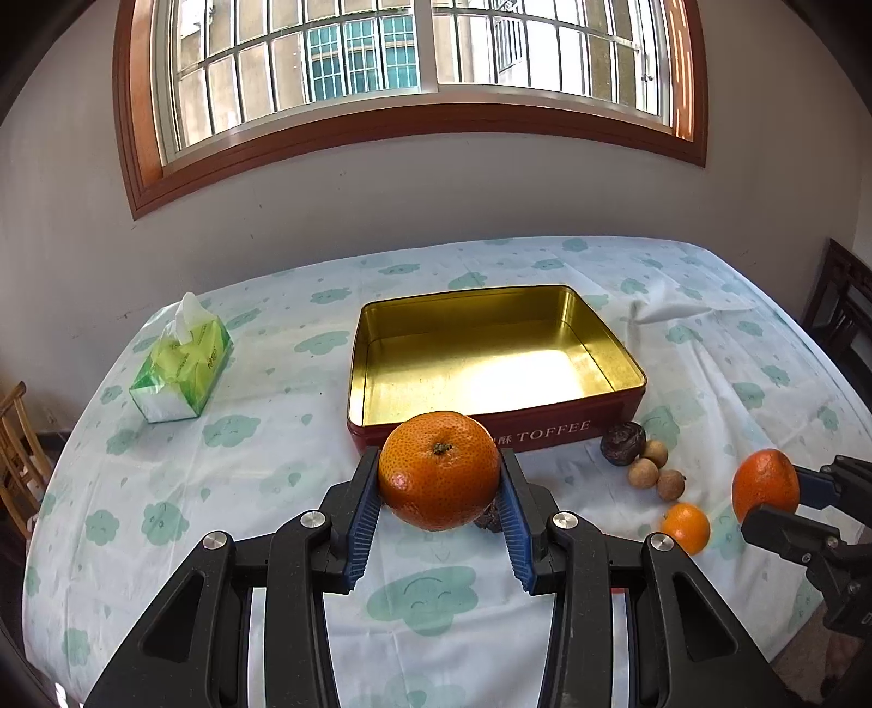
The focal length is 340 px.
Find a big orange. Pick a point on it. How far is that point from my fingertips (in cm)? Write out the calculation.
Where the fingertips would meet: pixel (437, 456), depth ≈ 13.1 cm
Big orange: pixel (440, 470), depth ≈ 9.5 cm
Forward = object depth - fingertip depth = 9.5 - 13.1 = -3.6 cm
Right of the fingertips ≈ 0.1 cm
Down from the fingertips ≈ -0.5 cm
Straight-line distance = sqrt(forward^2 + right^2 + down^2) = sqrt((-3.6)^2 + 0.1^2 + (-0.5)^2) = 3.6 cm
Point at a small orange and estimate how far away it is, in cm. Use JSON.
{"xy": [685, 526], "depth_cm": 15.6}
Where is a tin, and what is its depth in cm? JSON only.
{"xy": [491, 348], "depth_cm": 35.5}
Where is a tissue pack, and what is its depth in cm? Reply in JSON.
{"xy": [183, 371], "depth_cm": 28.5}
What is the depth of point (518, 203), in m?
0.674
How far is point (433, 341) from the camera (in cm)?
37.1
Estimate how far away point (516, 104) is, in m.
0.548
